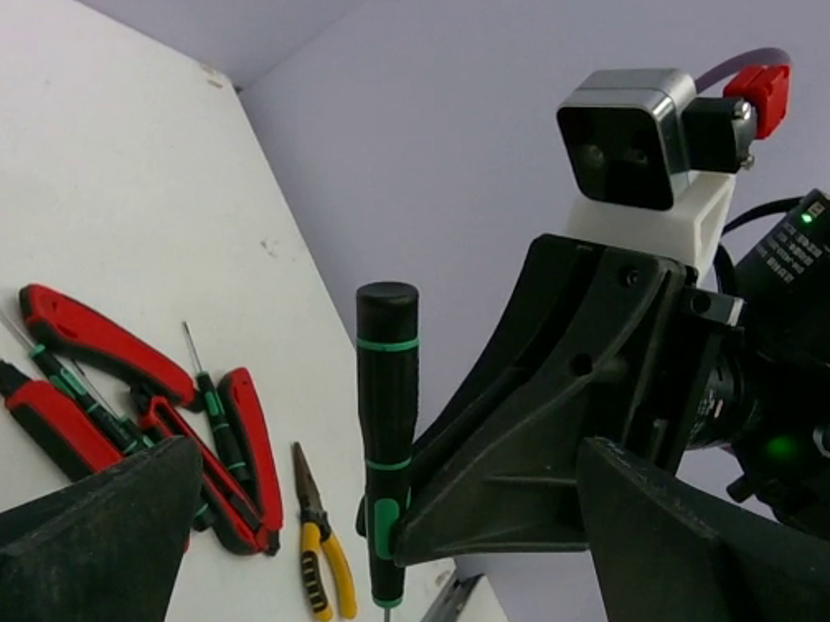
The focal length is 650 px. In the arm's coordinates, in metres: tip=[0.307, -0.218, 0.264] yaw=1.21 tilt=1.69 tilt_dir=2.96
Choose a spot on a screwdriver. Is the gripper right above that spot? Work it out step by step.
Screwdriver: pixel (386, 405)
Spot straight below the gripper: left of the image
Offset right in the image ~ -0.002 m
Offset up in the image ~ 0.012 m
Image right, in the arm's axes = (cos(yaw), sin(yaw)) = (cos(1.21), sin(1.21)) = (0.353, 0.936)
Image up, in the arm's axes = (-sin(yaw), cos(yaw)) = (-0.936, 0.353)
Move = offset right * image right + offset up * image up = -0.002 * (0.353, 0.936) + 0.012 * (-0.936, 0.353) = (-0.012, 0.002) m
Goal = tip + move = (0.307, -0.218) + (-0.012, 0.002) = (0.295, -0.216) m
Length of the move = sqrt((-0.012)**2 + 0.002**2) = 0.012 m
Lined up (within 0.02 m)? 0.012 < 0.02, so yes
